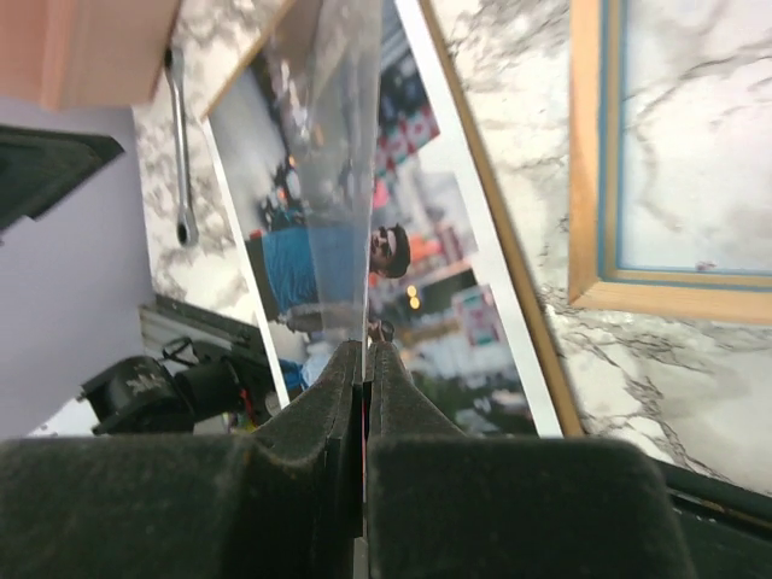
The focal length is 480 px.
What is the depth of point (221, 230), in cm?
53.2
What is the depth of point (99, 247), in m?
0.697
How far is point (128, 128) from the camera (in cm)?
69.5
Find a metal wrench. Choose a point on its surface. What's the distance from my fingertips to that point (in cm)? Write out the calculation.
Where the fingertips would meet: at (369, 354), depth ≈ 14.9 cm
Metal wrench: at (175, 63), depth ≈ 53.1 cm
Ahead = object depth - fingertip depth = 53.1 - 14.9 = 38.2 cm
Right of the fingertips ≈ -23.6 cm
Down from the fingertips ≈ -27.9 cm
Total distance = sqrt(ahead^2 + right^2 + down^2) = sqrt(38.2^2 + (-23.6)^2 + (-27.9)^2) = 52.9 cm
